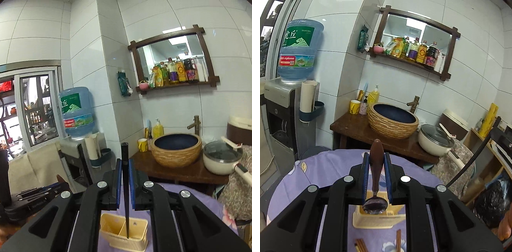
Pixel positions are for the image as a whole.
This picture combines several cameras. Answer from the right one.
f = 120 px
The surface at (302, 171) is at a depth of 14.1 in.
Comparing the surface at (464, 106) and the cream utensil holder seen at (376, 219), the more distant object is the surface at (464, 106).
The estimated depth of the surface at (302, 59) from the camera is 18.2 in.
